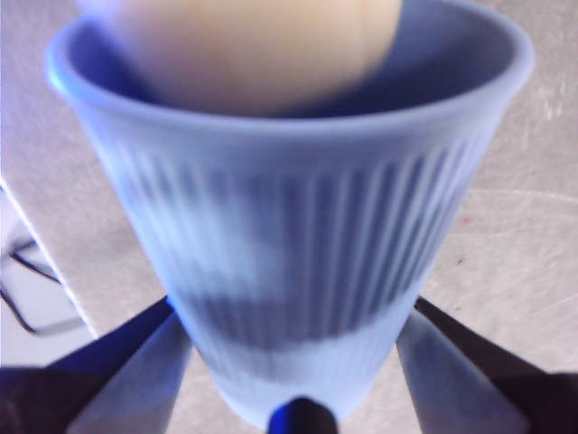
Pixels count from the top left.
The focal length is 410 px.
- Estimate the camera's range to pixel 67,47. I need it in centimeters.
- 7 cm
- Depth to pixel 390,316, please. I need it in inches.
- 4 in
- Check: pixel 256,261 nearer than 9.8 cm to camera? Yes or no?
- Yes
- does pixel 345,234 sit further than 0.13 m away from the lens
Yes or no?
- No
